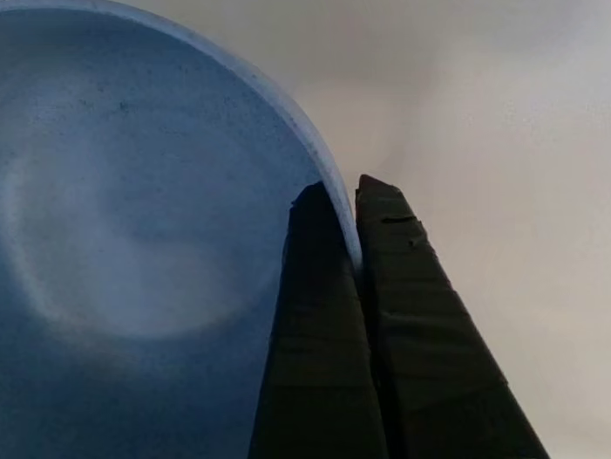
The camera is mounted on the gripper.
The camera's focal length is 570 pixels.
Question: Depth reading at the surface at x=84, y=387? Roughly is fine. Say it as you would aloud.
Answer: Sixteen centimetres.

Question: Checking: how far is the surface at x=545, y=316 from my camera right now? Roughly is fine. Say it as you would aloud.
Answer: Twenty-four centimetres.

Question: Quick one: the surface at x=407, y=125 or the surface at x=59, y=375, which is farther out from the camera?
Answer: The surface at x=407, y=125.

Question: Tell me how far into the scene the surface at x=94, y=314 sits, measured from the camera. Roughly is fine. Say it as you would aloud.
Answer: Seventeen centimetres.

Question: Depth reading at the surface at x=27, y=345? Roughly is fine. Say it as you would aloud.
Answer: Sixteen centimetres.

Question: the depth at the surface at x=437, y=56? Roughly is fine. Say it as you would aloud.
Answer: Twenty centimetres.

